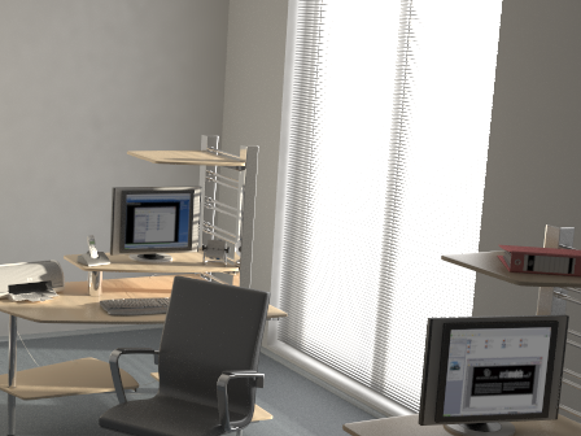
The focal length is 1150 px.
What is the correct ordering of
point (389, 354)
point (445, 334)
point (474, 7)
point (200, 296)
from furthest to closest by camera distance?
point (389, 354) → point (474, 7) → point (200, 296) → point (445, 334)

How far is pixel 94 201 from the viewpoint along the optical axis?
7.86 meters

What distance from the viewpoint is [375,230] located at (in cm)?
687

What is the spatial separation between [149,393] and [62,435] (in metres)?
0.86

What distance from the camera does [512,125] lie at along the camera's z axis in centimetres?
575

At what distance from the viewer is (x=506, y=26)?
5758 mm

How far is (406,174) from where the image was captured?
6573 millimetres

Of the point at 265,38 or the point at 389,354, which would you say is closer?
the point at 389,354

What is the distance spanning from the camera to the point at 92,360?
6512mm

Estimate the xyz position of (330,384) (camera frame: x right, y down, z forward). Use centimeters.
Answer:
(24, 103, 720)

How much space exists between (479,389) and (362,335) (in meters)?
3.00

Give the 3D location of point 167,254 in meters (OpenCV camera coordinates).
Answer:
(-0.70, 0.21, 6.51)

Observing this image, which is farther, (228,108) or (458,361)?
(228,108)

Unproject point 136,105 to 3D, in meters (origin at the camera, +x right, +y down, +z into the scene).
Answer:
(-1.06, -0.78, 7.90)

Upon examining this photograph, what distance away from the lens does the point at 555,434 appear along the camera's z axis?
13.5 feet

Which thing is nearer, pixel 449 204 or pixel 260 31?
pixel 449 204

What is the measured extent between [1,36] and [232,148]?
5.97ft

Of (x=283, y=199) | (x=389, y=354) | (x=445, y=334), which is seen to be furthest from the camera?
(x=283, y=199)

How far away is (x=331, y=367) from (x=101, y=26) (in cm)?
272

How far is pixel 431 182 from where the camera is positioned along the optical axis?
6417mm

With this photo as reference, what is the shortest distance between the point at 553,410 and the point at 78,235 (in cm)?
444

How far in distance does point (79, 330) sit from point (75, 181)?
3.49 ft

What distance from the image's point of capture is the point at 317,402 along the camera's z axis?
694 cm
